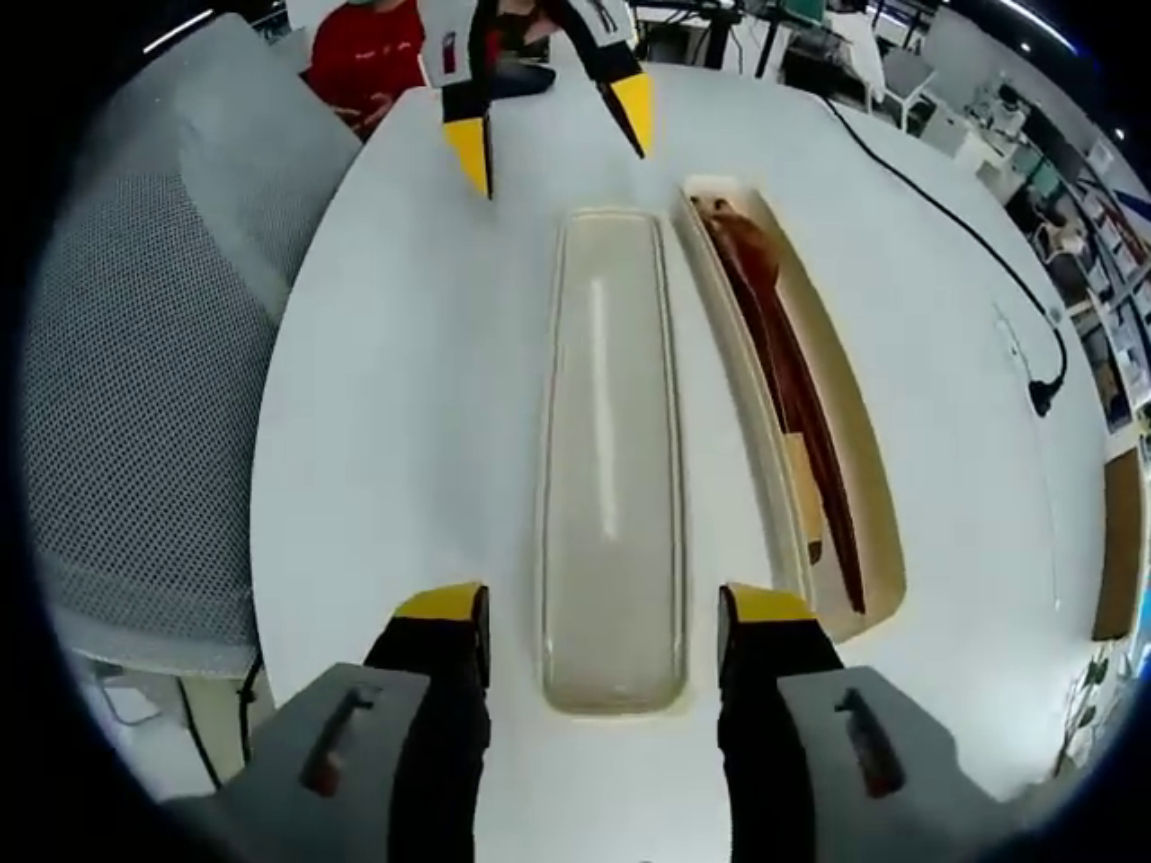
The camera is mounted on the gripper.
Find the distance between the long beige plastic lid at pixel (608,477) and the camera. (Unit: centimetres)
14 cm

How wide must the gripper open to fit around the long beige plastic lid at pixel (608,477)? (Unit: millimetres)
52 mm

